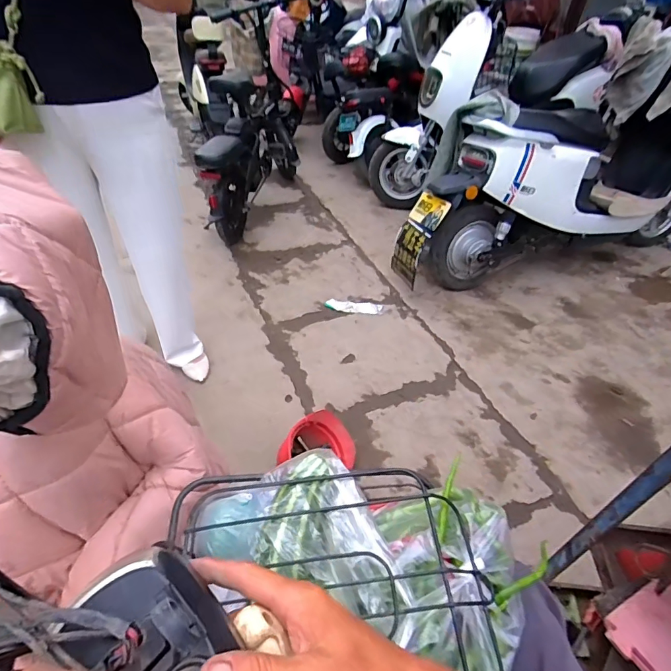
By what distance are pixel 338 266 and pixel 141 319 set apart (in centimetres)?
96.2

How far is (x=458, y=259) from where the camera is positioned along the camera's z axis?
1.847 m

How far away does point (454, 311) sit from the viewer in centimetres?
186.7

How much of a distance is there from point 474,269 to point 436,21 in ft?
4.900

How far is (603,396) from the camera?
1.559 meters

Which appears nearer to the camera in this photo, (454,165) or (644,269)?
(454,165)

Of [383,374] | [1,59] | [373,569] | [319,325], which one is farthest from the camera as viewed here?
[319,325]

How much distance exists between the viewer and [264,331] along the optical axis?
1.751 meters

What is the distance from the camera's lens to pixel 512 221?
178.8 cm

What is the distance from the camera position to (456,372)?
1647 millimetres

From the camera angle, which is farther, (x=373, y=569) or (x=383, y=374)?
(x=383, y=374)

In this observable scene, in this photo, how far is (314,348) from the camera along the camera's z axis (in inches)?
67.02

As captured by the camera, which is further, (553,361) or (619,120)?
(619,120)

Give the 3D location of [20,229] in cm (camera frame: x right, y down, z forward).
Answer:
(-24.0, -8.1, 33.2)

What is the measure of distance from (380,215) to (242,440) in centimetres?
170.0

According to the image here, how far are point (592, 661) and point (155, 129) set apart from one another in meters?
1.473

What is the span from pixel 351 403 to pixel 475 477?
0.461m

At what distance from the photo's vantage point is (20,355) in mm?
283

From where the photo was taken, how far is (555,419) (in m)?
1.488

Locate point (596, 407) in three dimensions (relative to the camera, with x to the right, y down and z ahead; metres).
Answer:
(0.910, 0.253, 1.524)

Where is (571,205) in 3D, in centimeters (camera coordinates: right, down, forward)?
(94.0, -51.7, 173.7)

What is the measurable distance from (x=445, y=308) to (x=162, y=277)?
1135 millimetres

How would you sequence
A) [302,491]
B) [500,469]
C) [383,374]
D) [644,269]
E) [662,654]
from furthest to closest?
[644,269], [383,374], [500,469], [662,654], [302,491]
